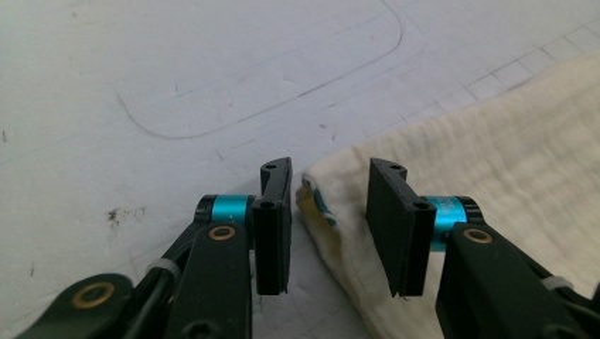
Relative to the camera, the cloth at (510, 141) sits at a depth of 13.2 centimetres.
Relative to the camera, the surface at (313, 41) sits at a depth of 15.2 centimetres.
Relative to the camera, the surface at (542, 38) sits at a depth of 16.7 centimetres.
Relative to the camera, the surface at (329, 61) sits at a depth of 14.7 centimetres.
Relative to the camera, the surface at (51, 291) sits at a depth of 9.4 centimetres.
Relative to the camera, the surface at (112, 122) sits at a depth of 12.3 centimetres.
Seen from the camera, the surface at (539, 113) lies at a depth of 13.8 centimetres.
